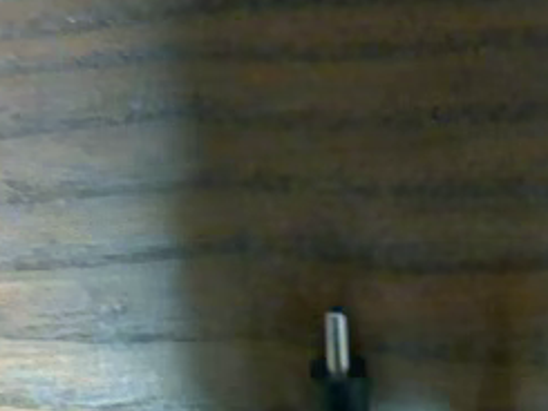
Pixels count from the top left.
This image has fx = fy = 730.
The depth of point (291, 159) is 0.08 meters.
The distance from the camera to point (282, 249) is 0.09 meters.
The distance separating point (408, 233) and point (81, 119) is roughly 0.04 meters.
The range from the camera to point (452, 287) is 0.08 meters.
Point (408, 233) appears at a camera distance of 0.08 meters.
